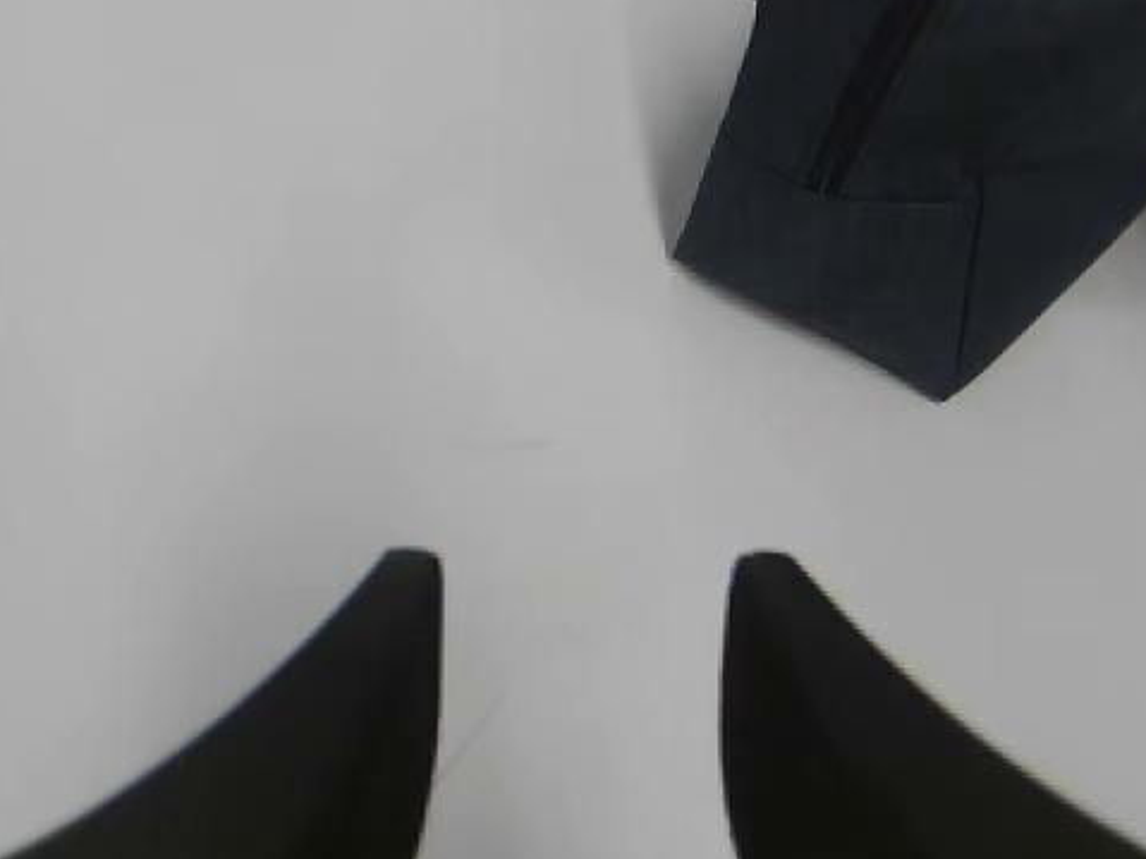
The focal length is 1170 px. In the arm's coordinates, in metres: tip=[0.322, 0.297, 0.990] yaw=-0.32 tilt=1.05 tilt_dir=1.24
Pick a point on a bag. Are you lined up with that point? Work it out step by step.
Bag: pixel (994, 75)
Where the gripper would land if it went straight down: below the image
Gap right in the image ≈ 0.125 m
Gap up in the image ≈ 0.221 m
Image right, in the arm's axes = (cos(yaw), sin(yaw)) = (cos(-0.32), sin(-0.32)) = (0.949, -0.315)
Image up, in the arm's axes = (-sin(yaw), cos(yaw)) = (0.315, 0.949)
Move = gap right · image right + gap up · image up = 0.125 · (0.949, -0.315) + 0.221 · (0.315, 0.949) = (0.188, 0.170) m
New position = tip + move = (0.322, 0.297) + (0.188, 0.170) = (0.510, 0.467) m
Distance to move = √(0.188² + 0.170²) = 0.253 m
Lined up (within 0.02 m)? 0.253 ≥ 0.02, so no
